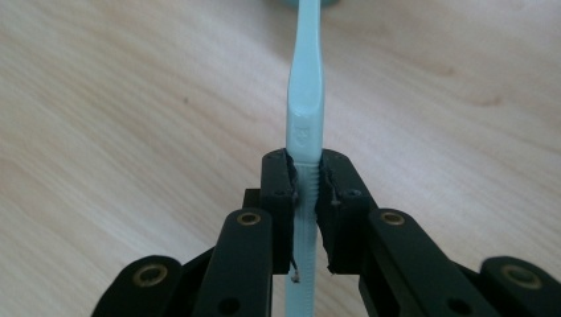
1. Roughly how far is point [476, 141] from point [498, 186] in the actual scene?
About 1.2 inches, straight-line.
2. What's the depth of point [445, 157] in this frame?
Close to 6.9 inches.
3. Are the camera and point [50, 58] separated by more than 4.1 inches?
Yes.
